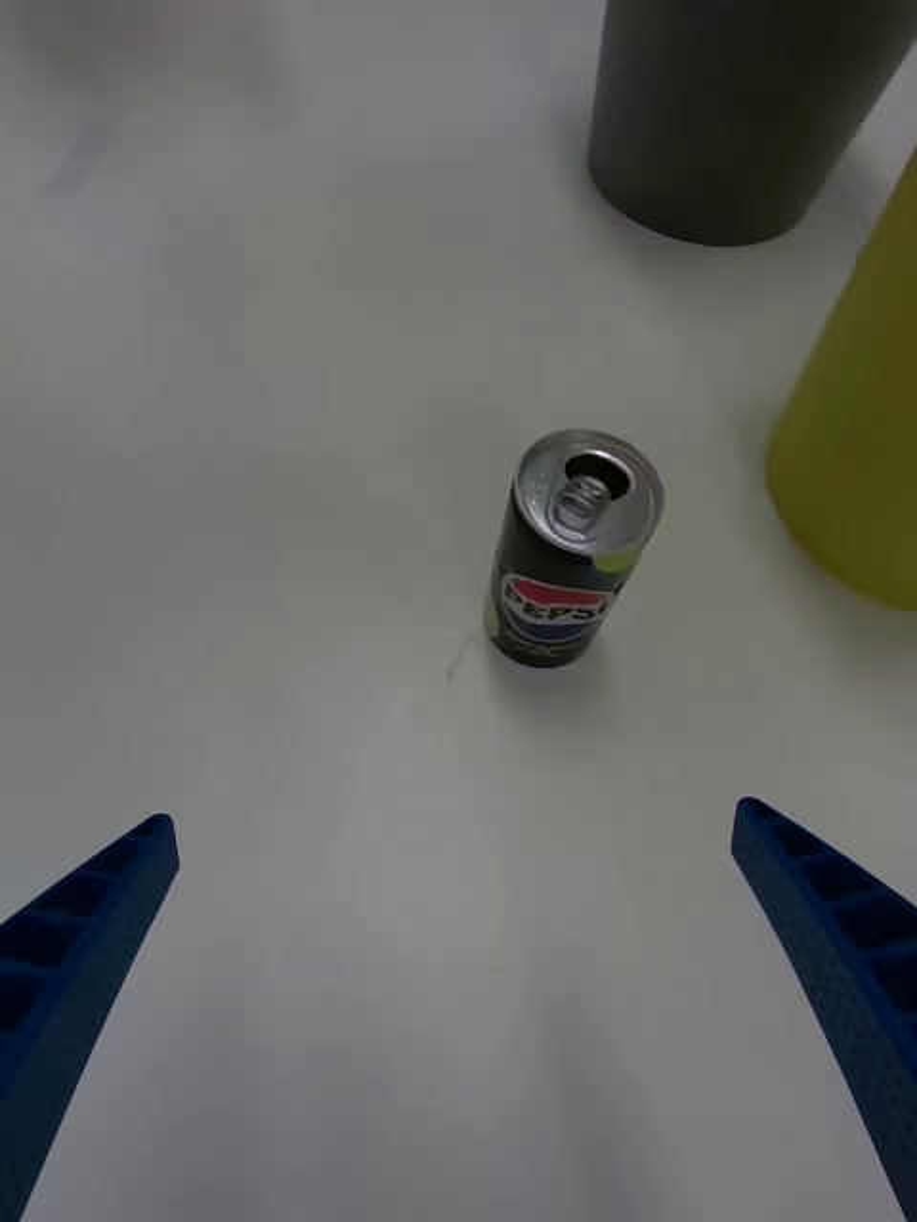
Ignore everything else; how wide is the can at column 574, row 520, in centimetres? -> 4.8 cm wide.
